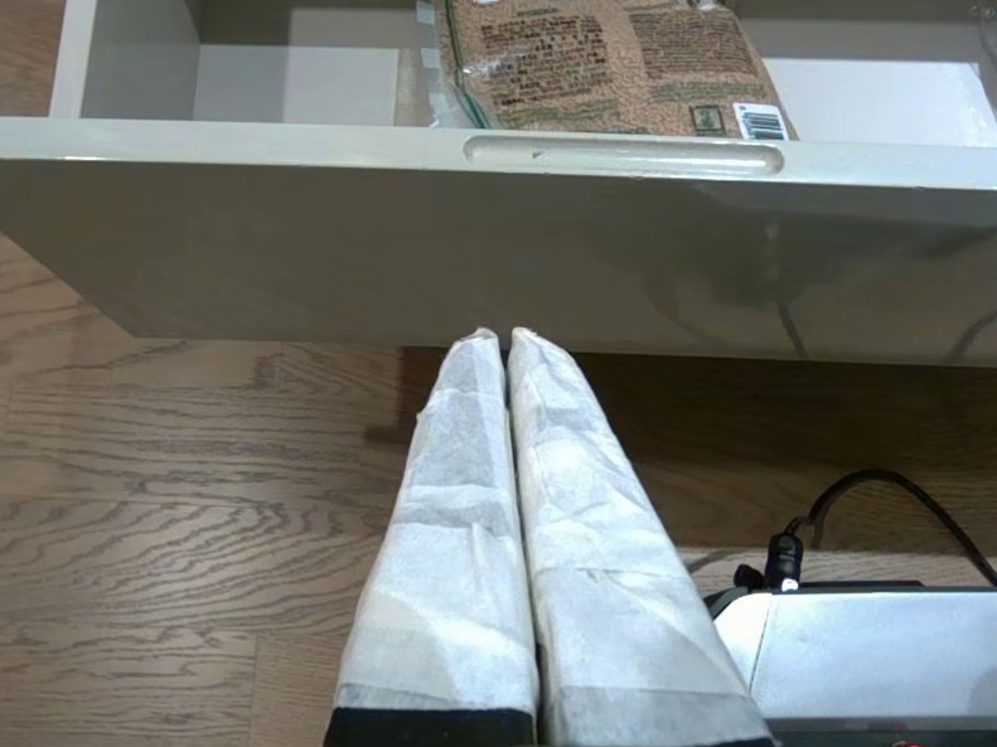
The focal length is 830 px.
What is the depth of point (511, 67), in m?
0.493
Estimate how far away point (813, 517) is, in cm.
89.9
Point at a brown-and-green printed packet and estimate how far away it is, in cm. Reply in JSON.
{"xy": [598, 57], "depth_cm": 48.9}
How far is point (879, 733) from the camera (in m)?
0.609
